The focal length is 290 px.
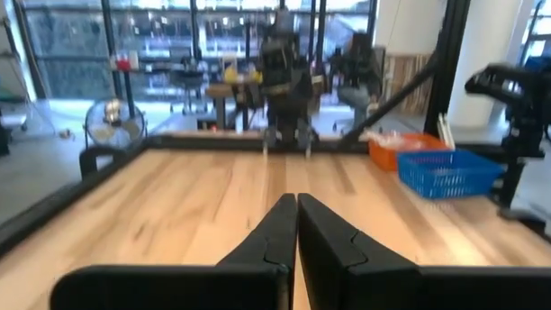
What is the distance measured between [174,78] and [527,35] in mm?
4658

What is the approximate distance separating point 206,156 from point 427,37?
4710 mm

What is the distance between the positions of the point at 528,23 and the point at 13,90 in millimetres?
6698

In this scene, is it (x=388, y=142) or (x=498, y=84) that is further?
(x=498, y=84)

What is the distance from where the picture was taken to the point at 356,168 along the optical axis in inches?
26.22

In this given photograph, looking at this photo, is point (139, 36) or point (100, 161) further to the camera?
point (139, 36)

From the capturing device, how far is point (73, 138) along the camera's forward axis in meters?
3.582

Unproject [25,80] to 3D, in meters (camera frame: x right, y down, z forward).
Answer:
(-3.502, -1.041, 4.016)

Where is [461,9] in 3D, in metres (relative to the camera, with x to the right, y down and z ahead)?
(0.398, -0.311, 0.622)

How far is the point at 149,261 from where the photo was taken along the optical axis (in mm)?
359

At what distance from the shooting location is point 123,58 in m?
4.075

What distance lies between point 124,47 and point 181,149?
4113 millimetres

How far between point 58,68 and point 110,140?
2083mm

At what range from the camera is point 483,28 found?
358.3 cm

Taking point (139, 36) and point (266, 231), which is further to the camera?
point (139, 36)

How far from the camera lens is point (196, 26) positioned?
4034 millimetres

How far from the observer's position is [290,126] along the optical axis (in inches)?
28.90

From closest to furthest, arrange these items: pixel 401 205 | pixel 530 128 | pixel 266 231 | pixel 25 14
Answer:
pixel 266 231
pixel 401 205
pixel 530 128
pixel 25 14

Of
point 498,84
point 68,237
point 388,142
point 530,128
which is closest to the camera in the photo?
point 68,237

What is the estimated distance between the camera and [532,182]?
286.1 cm

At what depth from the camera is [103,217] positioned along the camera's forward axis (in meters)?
0.450

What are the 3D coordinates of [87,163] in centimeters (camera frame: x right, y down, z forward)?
(-41.4, 1.9, 63.4)

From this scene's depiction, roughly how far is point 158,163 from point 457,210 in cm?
61.1
